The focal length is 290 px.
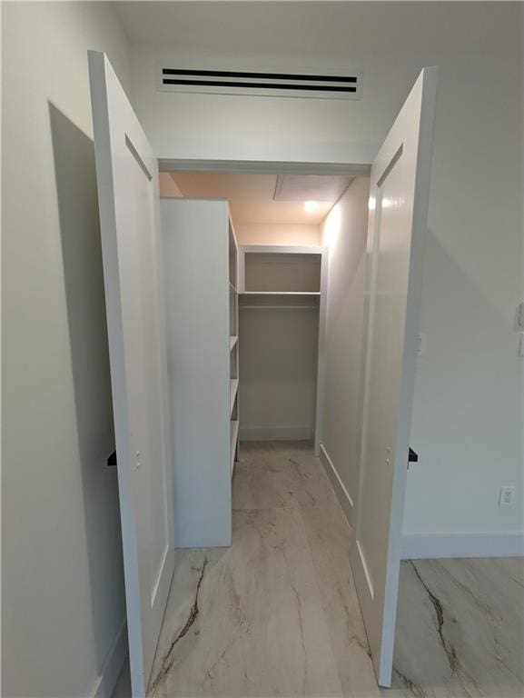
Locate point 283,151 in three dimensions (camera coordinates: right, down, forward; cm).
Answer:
(10, -95, 138)

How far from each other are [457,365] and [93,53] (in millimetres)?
1916

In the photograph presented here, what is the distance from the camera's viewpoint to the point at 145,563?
3.53ft

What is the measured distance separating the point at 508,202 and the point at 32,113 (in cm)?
199

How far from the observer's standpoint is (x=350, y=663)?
3.84 feet

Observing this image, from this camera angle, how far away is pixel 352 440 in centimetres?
200

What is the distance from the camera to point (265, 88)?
1331 millimetres

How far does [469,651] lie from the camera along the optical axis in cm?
123

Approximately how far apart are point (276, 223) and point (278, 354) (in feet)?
4.64

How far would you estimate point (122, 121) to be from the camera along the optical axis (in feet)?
2.85

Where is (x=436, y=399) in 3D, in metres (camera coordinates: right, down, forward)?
(0.97, 0.28, 1.60)

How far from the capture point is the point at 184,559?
1.68 metres

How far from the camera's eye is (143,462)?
1.07 meters

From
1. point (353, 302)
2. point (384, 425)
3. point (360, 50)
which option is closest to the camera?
point (384, 425)

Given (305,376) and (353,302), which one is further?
(305,376)

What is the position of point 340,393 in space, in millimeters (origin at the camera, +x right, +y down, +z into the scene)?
(645, 371, 2363)

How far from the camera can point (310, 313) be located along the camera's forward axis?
312 centimetres

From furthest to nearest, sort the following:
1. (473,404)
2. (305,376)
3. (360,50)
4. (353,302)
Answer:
1. (305,376)
2. (353,302)
3. (473,404)
4. (360,50)

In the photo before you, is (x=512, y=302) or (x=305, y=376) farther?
(x=305, y=376)

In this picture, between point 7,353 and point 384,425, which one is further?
point 384,425

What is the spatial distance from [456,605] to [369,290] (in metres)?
1.63

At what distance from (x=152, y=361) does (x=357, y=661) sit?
1501 millimetres

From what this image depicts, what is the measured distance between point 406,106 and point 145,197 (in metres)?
0.99
